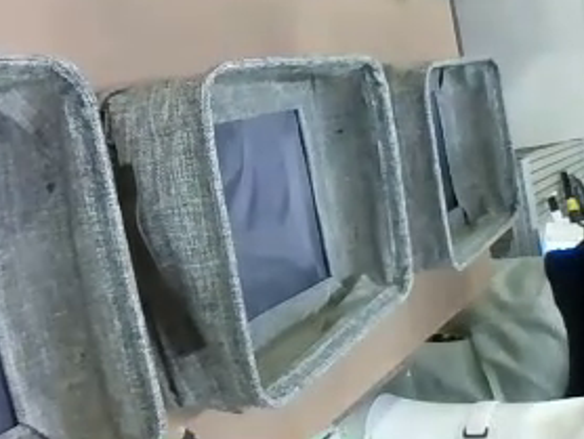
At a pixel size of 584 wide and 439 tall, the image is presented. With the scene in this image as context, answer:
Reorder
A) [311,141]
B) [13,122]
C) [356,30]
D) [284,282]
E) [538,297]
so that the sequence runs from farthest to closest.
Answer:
[538,297] > [356,30] > [311,141] > [284,282] > [13,122]

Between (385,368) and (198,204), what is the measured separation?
0.419 metres

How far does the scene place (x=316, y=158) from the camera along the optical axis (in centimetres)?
69.9

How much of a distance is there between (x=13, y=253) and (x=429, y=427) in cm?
70.6

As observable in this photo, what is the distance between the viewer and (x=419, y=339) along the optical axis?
87.6 centimetres

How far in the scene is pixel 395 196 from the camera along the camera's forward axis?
0.688m

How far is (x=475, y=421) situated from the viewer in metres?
0.945

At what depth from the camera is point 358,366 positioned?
742 millimetres

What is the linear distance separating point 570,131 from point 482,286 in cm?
264.5

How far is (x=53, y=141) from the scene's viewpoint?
401mm

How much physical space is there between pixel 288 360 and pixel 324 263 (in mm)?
163

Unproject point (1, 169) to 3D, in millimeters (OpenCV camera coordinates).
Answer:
(-162, -29, 404)

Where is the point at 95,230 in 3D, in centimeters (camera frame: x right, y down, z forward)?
(-10.3, 0.5, 38.9)

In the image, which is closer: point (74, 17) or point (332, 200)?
point (74, 17)

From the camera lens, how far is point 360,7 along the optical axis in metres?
0.839

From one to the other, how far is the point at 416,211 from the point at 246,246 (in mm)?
236

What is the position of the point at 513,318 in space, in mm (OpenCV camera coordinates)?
(323, 144, 1077)

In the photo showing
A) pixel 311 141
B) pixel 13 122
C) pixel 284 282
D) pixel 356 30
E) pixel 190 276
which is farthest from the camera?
pixel 356 30

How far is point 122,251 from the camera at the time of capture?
388 millimetres

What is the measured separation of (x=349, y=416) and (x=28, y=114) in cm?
70.1

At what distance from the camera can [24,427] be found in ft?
1.311

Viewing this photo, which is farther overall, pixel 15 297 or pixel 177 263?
pixel 177 263

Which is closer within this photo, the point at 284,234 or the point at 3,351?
the point at 3,351
